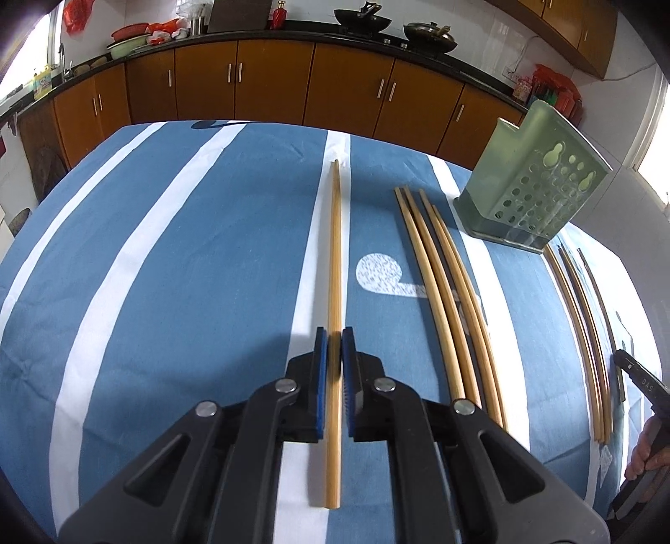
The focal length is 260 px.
Question: Which of point (479,268) and the chopstick at pixel (335,259) is at the front, depth-wise?
Answer: The chopstick at pixel (335,259) is in front.

Question: Which of point (314,479) and the holder at pixel (532,196) is at the front, depth-wise?
Answer: Point (314,479) is in front.

Question: Which of point (349,292) and point (124,166) is at the front, depth-wise?
Answer: Point (349,292) is in front.

Question: Which of point (463,221) and point (436,430) is at the front, depth-wise?
Answer: Point (436,430) is in front.

Question: Say how far the holder at pixel (532,196) is from the chopstick at pixel (335,259). (Unit: centimetres)
Answer: Around 18.3 cm.

Question: depth of point (277,157)
(Unit: centimetres)
Answer: About 22.5 cm from the camera.

Question: I'm wondering how far point (349,292) is from point (124,166). (Unit: centimetres)
Answer: Best guess: 26.4 cm.

